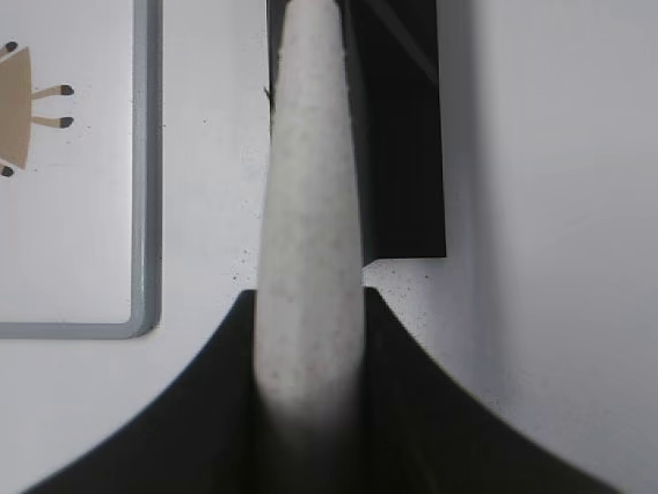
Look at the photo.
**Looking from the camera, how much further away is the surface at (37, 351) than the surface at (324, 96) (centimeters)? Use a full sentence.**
In this image, the surface at (37, 351) is behind the surface at (324, 96) by roughly 17.9 centimetres.

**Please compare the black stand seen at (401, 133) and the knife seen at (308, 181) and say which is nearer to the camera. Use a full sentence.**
Of the black stand seen at (401, 133) and the knife seen at (308, 181), nearest the camera position is the knife.

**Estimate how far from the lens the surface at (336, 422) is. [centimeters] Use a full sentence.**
The camera sees the surface at (336, 422) at a depth of 8.6 centimetres.

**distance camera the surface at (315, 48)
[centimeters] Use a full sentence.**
The camera's distance to the surface at (315, 48) comes out to 10.4 centimetres.

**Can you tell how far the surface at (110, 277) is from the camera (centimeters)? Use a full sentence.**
In camera coordinates, the surface at (110, 277) has a depth of 26.9 centimetres.

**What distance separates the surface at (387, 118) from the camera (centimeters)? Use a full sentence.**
The z-distance from the camera to the surface at (387, 118) is 25.1 centimetres.

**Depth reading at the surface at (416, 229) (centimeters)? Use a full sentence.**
The estimated depth of the surface at (416, 229) from the camera is 25.2 centimetres.

